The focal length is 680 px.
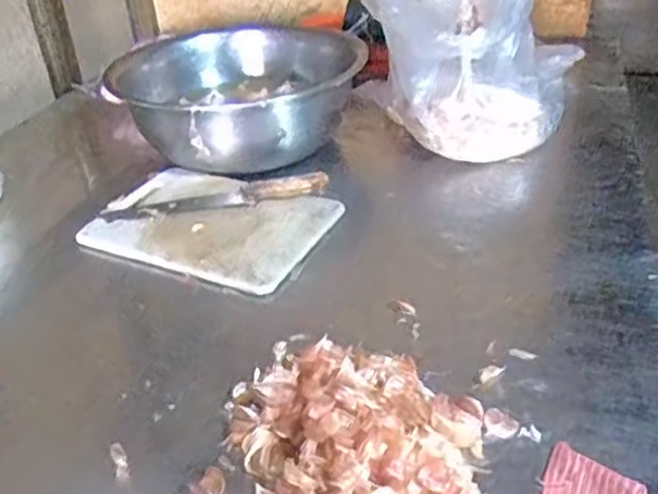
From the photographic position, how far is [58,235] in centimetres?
107.4

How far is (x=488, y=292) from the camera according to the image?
82.0cm

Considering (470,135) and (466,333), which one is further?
(470,135)

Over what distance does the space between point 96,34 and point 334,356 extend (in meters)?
1.296

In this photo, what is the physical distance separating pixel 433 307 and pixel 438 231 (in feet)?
0.643

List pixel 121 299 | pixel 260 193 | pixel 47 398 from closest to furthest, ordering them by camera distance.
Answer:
pixel 47 398, pixel 121 299, pixel 260 193

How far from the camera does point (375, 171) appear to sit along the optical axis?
42.61 inches

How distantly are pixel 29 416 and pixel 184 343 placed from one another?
183 millimetres

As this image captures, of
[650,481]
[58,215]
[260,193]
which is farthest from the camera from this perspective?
[58,215]

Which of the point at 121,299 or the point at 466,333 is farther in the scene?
the point at 121,299

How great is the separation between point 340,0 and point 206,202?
889mm

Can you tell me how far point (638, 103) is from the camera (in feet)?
4.396

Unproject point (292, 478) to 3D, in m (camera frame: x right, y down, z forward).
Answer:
(-0.032, 0.203, 0.593)

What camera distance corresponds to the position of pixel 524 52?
3.830ft

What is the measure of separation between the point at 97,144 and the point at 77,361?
0.754 meters

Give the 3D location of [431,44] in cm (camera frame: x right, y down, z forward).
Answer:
(16.7, -33.1, 110.3)

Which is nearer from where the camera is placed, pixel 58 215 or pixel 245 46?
pixel 58 215

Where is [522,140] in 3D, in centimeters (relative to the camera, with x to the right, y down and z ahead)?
(31.7, -17.4, 110.7)

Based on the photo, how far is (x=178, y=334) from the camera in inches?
32.37

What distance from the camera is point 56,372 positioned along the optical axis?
79.2 cm

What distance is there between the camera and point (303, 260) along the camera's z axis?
0.910 metres

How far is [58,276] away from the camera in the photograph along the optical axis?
0.952m

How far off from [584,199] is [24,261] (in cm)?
84.1
